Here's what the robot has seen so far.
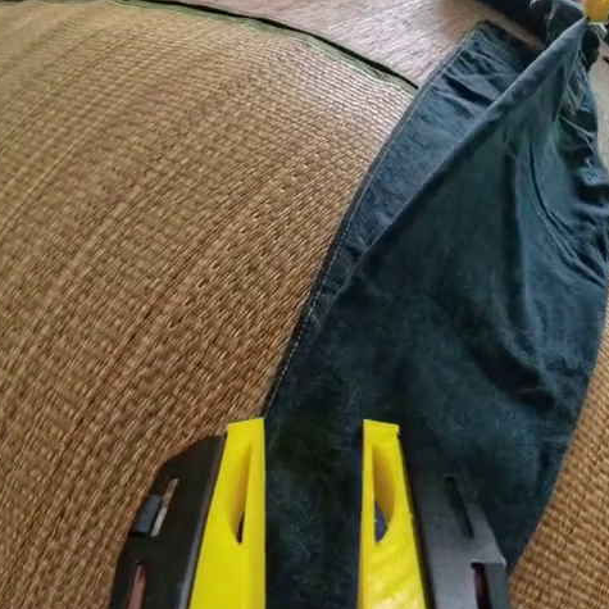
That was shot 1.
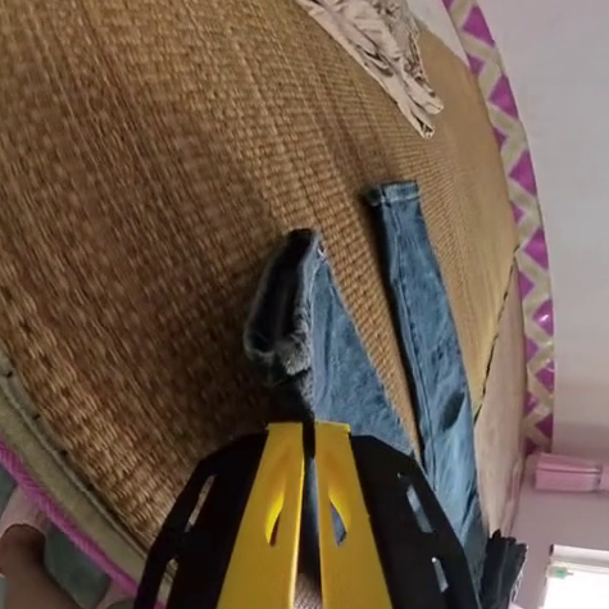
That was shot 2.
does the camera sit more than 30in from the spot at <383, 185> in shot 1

no

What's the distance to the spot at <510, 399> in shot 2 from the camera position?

62.0in

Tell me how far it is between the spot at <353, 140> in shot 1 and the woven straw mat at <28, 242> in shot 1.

12.7in

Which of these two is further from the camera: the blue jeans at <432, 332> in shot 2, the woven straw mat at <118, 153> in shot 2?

the blue jeans

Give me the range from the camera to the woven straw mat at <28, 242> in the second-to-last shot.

11.1in

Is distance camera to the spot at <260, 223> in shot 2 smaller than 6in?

no

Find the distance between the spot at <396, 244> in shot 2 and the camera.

19.0in

